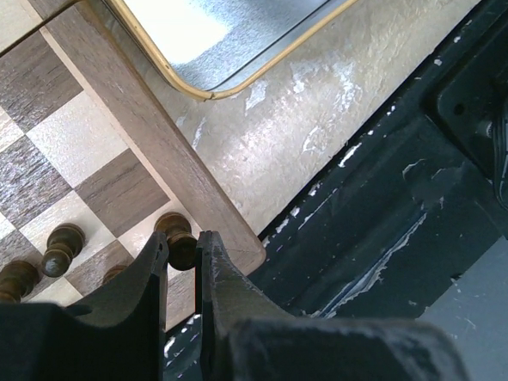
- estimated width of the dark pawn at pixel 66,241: 1.3 centimeters
